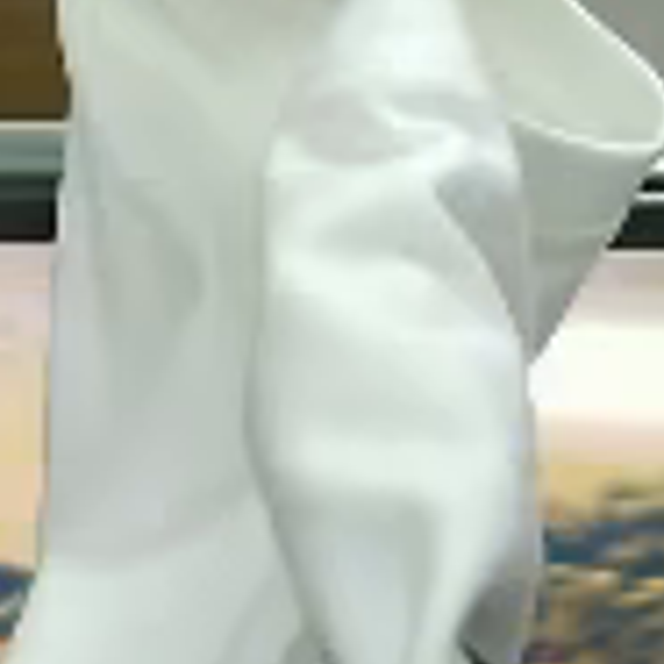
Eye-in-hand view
The surface at (603, 574) and the surface at (24, 146): which is further from the camera?
Answer:
the surface at (24, 146)
Say which is more distant from the camera: the surface at (17, 160) or the surface at (581, 581).
Answer:
the surface at (17, 160)
Find out if the surface at (646, 417) is farther than 600 millimetres from the camera
Reply YES or NO.
Answer:
YES
Report the depth value at the surface at (567, 431).
Answer:
about 883 millimetres
how far between the surface at (653, 332) and the surface at (24, 146)
Answer:
about 383 millimetres
please estimate depth for the surface at (653, 332)
Answer:
about 948 millimetres
